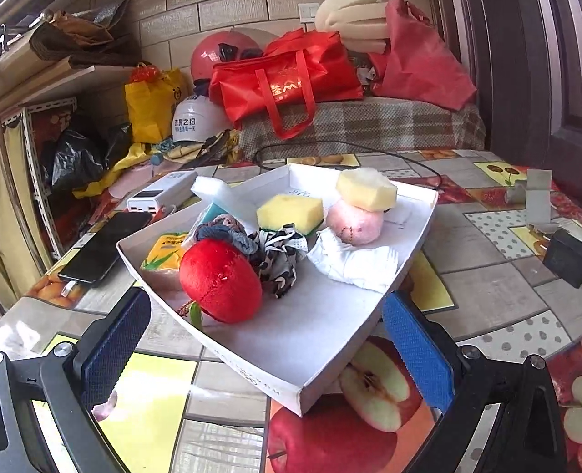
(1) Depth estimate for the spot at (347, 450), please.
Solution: 126 millimeters.
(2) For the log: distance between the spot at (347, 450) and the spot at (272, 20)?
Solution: 1169 millimeters.
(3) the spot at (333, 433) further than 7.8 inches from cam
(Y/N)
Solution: N.
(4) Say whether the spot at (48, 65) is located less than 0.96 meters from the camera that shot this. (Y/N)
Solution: Y.
